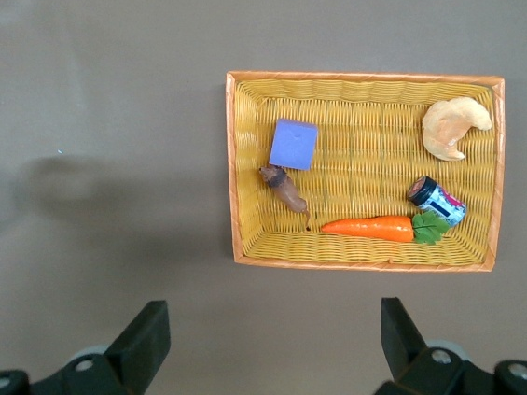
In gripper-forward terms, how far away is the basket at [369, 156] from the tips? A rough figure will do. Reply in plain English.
Approx. 0.42 metres.
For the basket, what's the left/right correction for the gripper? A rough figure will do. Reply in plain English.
Should be 0.12 metres right.
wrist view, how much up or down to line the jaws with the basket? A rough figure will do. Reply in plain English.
Go 0.04 metres up.
